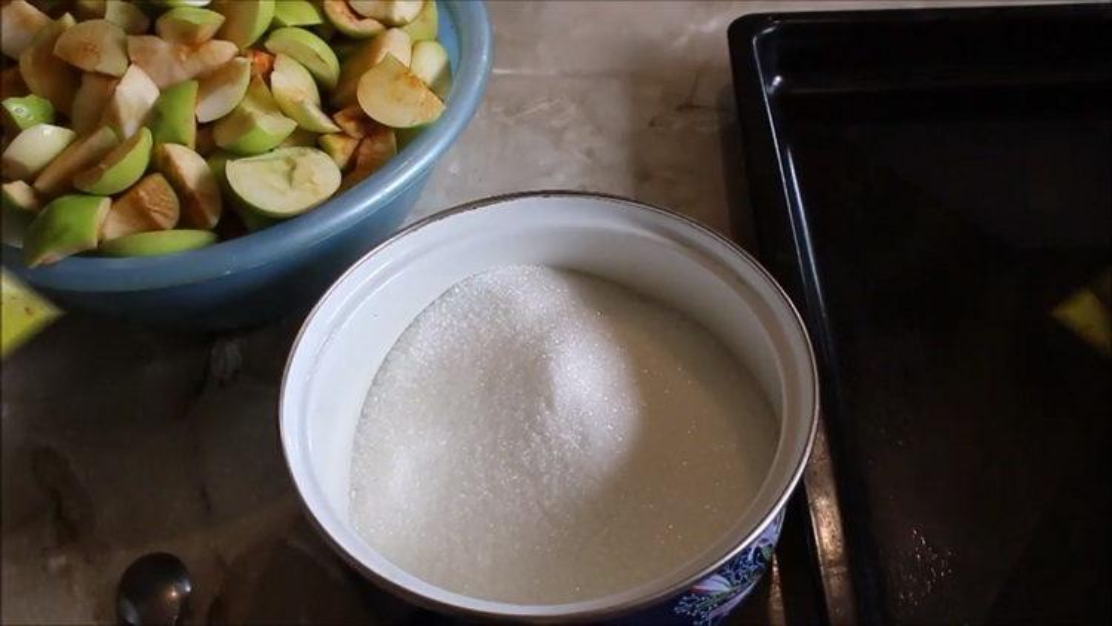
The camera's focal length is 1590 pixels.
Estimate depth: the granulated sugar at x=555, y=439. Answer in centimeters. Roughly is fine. The depth is 72cm.
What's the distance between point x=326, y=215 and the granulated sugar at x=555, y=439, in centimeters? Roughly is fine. About 15cm apart.
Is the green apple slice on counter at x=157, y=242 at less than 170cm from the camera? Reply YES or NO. YES
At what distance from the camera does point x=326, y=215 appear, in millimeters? Estimated at 760mm.
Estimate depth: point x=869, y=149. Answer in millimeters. Maybe 936mm.
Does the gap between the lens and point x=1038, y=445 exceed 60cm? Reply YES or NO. YES
